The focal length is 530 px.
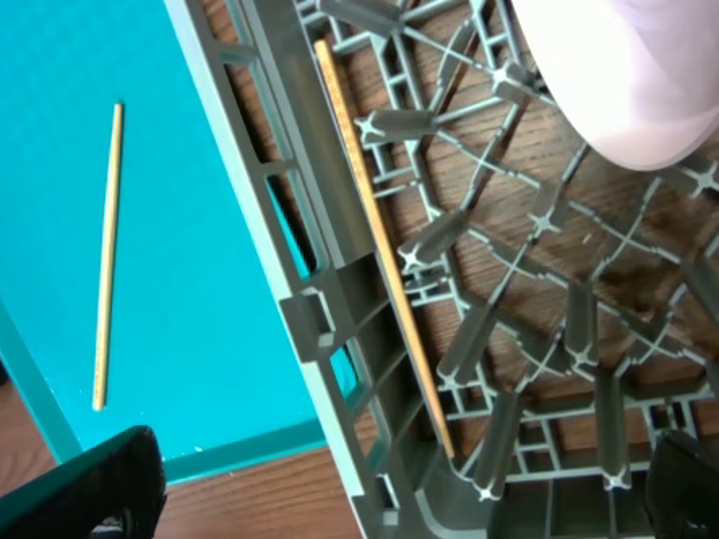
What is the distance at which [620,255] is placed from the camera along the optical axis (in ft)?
0.827

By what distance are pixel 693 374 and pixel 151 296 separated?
0.348 metres

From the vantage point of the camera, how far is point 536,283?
10.81 inches

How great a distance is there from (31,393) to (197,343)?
0.176m

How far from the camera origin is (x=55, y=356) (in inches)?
17.70

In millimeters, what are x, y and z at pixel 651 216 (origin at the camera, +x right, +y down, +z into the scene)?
(141, -25, 242)

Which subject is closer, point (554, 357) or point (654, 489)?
point (654, 489)

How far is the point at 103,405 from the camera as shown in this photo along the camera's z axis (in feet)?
1.454

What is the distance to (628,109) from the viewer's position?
16.2 cm

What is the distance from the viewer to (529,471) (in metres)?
0.293

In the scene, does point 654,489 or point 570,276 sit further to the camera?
point 570,276

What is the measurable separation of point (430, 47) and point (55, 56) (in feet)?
0.862

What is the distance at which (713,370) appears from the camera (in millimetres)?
239

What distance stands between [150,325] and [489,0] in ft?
1.031

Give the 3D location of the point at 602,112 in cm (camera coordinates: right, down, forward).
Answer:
(8.4, -5.4, 17.5)

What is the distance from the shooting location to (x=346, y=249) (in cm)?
26.2

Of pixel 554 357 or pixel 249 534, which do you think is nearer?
pixel 554 357
